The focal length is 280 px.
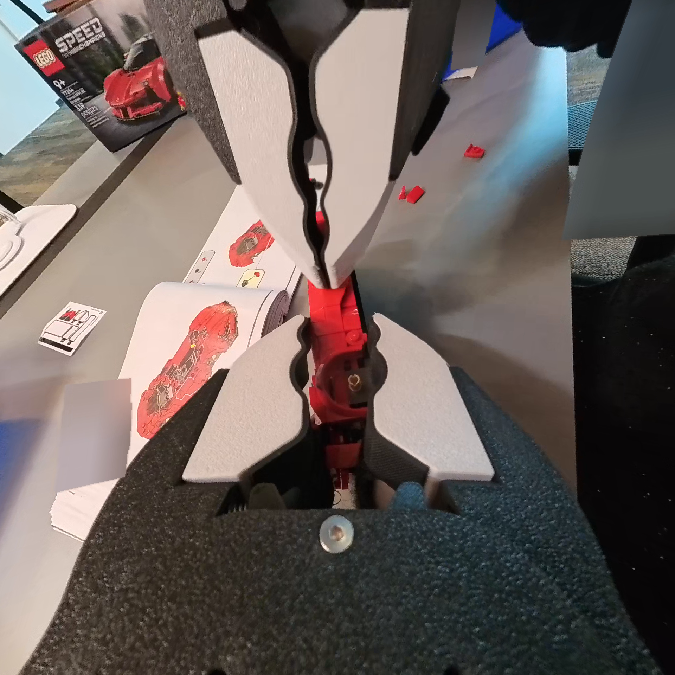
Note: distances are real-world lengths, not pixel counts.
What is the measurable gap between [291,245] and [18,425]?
31.1 cm

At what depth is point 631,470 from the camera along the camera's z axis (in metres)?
0.141

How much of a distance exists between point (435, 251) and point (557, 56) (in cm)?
28.8

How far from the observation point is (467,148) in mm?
269

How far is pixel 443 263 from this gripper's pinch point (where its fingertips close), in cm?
11.8

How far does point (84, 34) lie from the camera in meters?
0.393

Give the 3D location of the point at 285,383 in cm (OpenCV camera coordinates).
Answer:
(-1.6, 1.4, 8.9)

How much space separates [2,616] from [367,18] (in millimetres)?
352

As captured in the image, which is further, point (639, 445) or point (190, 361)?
point (190, 361)

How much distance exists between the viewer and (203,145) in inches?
16.53

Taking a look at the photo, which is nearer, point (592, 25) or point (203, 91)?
point (203, 91)

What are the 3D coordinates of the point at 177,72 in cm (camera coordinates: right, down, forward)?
(-5.2, -8.6, 9.2)

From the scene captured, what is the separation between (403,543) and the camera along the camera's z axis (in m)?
0.049

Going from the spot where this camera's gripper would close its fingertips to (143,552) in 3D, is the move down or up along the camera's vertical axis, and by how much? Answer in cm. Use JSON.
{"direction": "down", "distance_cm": 4.7}

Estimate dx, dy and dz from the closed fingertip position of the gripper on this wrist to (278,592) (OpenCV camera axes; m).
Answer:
(-0.009, 0.048, -0.101)

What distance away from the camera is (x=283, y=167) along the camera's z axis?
10.5 centimetres

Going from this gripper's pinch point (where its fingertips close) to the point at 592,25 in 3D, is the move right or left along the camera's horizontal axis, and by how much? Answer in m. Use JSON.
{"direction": "right", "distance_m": 0.153}

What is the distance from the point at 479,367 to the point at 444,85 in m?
0.352

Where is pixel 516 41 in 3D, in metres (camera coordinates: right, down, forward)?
(0.212, -0.350, 0.335)

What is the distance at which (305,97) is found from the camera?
0.103 metres

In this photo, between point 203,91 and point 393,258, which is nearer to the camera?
point 203,91

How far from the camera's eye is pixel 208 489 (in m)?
0.061

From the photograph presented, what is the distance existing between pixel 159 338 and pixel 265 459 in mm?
213

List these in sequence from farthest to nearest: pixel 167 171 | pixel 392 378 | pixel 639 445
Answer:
1. pixel 167 171
2. pixel 639 445
3. pixel 392 378

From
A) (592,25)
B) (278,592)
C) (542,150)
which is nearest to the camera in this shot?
(278,592)

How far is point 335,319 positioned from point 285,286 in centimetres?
12.1

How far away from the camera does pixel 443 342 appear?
0.187 m
